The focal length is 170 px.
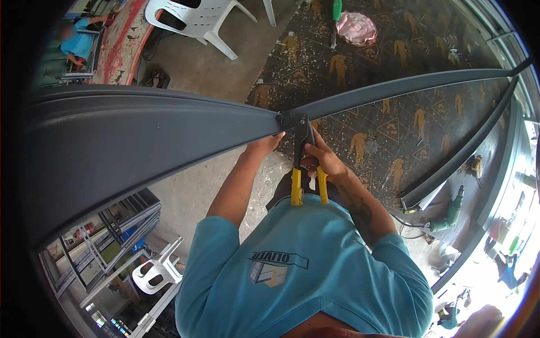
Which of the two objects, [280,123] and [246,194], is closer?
[246,194]

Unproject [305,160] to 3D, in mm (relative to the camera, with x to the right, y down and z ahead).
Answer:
(54, -14, 471)

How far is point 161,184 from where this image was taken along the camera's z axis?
1.577 meters

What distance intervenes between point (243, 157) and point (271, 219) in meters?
0.176

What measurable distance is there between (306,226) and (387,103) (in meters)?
0.439

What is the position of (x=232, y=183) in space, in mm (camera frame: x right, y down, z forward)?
(-116, 37, 368)

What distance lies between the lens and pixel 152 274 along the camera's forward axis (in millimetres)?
1299

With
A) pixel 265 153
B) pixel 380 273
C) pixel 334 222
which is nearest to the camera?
pixel 380 273

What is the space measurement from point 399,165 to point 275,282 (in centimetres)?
51.7

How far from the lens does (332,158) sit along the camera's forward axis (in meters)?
0.397

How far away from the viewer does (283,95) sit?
49.6cm

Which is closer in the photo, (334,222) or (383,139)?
(334,222)

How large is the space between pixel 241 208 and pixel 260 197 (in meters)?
1.064

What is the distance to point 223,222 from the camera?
309 mm

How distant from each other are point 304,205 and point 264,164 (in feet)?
3.130

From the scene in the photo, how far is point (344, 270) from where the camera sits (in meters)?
0.207

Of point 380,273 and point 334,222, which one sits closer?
point 380,273

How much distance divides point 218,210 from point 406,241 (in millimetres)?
1803

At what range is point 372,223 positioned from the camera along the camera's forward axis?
347 mm

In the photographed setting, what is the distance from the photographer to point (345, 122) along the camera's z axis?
0.488m

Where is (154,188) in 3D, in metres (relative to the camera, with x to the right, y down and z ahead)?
(-1.565, 0.262, 1.616)

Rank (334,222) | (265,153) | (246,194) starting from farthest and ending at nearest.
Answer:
(265,153) > (246,194) > (334,222)

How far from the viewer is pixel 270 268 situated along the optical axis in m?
0.209
